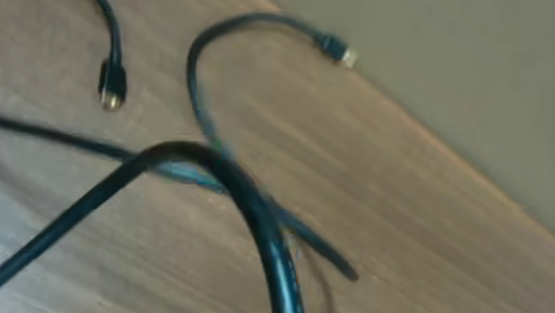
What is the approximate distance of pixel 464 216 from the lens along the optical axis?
396 millimetres

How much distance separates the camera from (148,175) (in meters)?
0.293

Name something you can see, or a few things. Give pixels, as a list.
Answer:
- hooked cable (193,72)
- held cable (267,228)

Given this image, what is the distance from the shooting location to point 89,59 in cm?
31.1

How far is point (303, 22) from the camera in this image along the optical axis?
1.341ft

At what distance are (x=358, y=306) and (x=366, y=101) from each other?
0.168 m

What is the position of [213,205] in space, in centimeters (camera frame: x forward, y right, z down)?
(30.2, -3.8, 3.0)

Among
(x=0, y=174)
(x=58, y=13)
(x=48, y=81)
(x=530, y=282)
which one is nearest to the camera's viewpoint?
(x=0, y=174)

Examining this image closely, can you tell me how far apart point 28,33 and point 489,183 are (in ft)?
1.196

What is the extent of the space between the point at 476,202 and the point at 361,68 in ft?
0.480

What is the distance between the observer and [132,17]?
0.340 meters

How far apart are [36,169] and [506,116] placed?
0.333 meters

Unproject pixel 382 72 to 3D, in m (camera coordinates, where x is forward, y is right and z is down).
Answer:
(0.412, 0.086, -0.068)

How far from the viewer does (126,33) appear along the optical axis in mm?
332

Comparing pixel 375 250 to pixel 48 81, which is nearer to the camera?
pixel 48 81

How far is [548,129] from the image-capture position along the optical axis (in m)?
0.382

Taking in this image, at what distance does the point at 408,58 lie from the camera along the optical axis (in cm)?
39.3

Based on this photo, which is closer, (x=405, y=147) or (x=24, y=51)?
(x=24, y=51)
